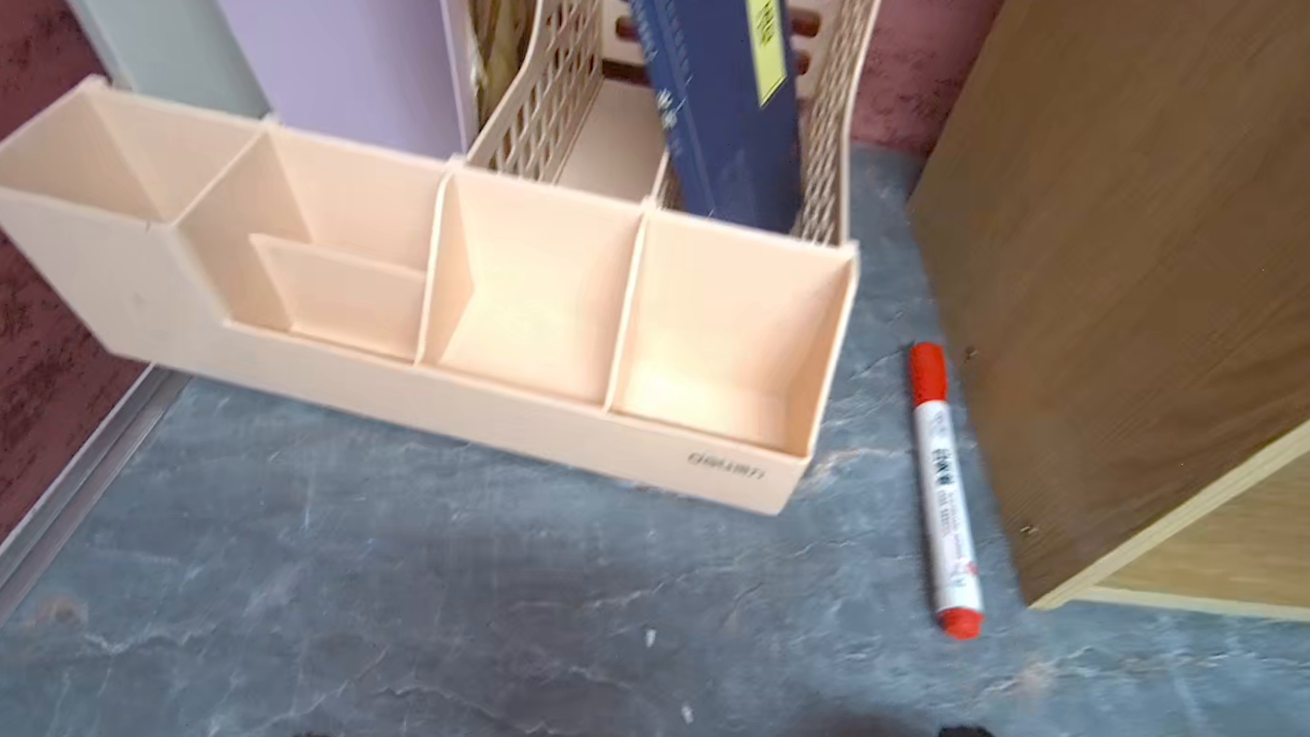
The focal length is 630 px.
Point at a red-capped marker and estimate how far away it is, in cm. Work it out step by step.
Location: (943, 498)
Edges: (925, 343), (962, 638)
Apparent span = √((962 - 925)² + (638 - 343)²) = 297 px
Physical span ≈ 14.4 cm
Distance from the camera = focal length · physical span / apparent span = 630 · 14.4 / 297 = 30.5 cm
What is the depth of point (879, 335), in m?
0.356
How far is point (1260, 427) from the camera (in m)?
0.175
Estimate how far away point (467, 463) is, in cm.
28.6
